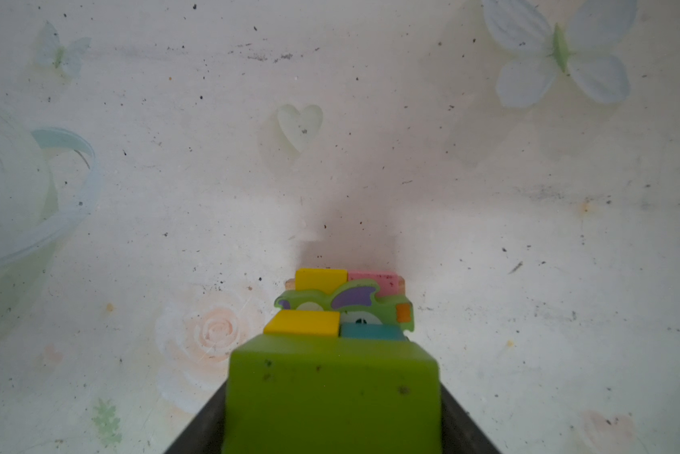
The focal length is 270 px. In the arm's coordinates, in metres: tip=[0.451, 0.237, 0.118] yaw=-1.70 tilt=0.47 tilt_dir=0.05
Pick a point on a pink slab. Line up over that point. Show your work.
Pink slab: at (388, 284)
Spot straight below the gripper: (329, 390)
Gap right in the image ≈ 0.027 m
Gap up in the image ≈ 0.024 m
Image right, in the arm's axes = (cos(yaw), sin(yaw)) = (cos(-1.70), sin(-1.70)) = (-0.129, -0.992)
Image up, in the arm's axes = (-sin(yaw), cos(yaw)) = (0.992, -0.129)
Move = gap right × image right + gap up × image up = 0.027 × (-0.129, -0.992) + 0.024 × (0.992, -0.129) = (0.020, -0.030) m
Target = tip + move = (0.451, 0.237) + (0.020, -0.030) = (0.471, 0.207) m
Length of the move = √(0.020² + (-0.030)²) = 0.036 m
Lined up already (within 0.02 m)? 0.036 ≥ 0.02, so no
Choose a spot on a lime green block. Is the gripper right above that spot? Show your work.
Lime green block: at (331, 401)
Spot straight below the gripper: (329, 390)
Gap right in the image ≈ 0.002 m
Gap up in the image ≈ 0.006 m (measured in the arm's xy plane; from this camera angle, the point appears below the landing spot)
Image right, in the arm's axes = (cos(yaw), sin(yaw)) = (cos(-1.70), sin(-1.70)) = (-0.129, -0.992)
Image up, in the arm's axes = (-sin(yaw), cos(yaw)) = (0.992, -0.129)
Move = gap right × image right + gap up × image up = 0.002 × (-0.129, -0.992) + 0.006 × (0.992, -0.129) = (0.006, -0.003) m
Target = tip + move = (0.451, 0.237) + (0.006, -0.003) = (0.457, 0.234) m
Length of the move = √(0.006² + (-0.003)²) = 0.007 m
Lined up (within 0.02 m)? 0.007 < 0.02, so yes
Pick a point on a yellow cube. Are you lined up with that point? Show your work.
Yellow cube: at (301, 323)
Spot straight below the gripper: (329, 390)
Gap right in the image ≈ -0.014 m
Gap up in the image ≈ 0.015 m
Image right, in the arm's axes = (cos(yaw), sin(yaw)) = (cos(-1.70), sin(-1.70)) = (-0.129, -0.992)
Image up, in the arm's axes = (-sin(yaw), cos(yaw)) = (0.992, -0.129)
Move = gap right × image right + gap up × image up = -0.014 × (-0.129, -0.992) + 0.015 × (0.992, -0.129) = (0.017, 0.012) m
Target = tip + move = (0.451, 0.237) + (0.017, 0.012) = (0.468, 0.249) m
Length of the move = √(0.017² + 0.012²) = 0.021 m
Lined up (within 0.02 m)? 0.021 ≥ 0.02, so no
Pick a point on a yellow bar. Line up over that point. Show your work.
Yellow bar: at (319, 278)
Spot straight below the gripper: (329, 390)
Gap right in the image ≈ -0.012 m
Gap up in the image ≈ 0.027 m
Image right, in the arm's axes = (cos(yaw), sin(yaw)) = (cos(-1.70), sin(-1.70)) = (-0.129, -0.992)
Image up, in the arm's axes = (-sin(yaw), cos(yaw)) = (0.992, -0.129)
Move = gap right × image right + gap up × image up = -0.012 × (-0.129, -0.992) + 0.027 × (0.992, -0.129) = (0.028, 0.008) m
Target = tip + move = (0.451, 0.237) + (0.028, 0.008) = (0.479, 0.245) m
Length of the move = √(0.028² + 0.008²) = 0.029 m
Lined up already (within 0.02 m)? 0.029 ≥ 0.02, so no
